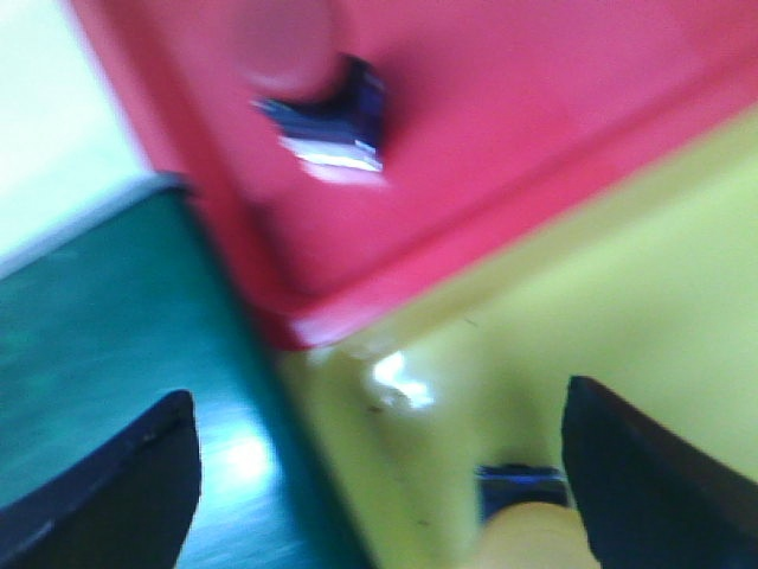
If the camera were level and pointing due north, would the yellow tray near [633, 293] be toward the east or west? east
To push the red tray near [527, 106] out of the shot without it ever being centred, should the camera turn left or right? left
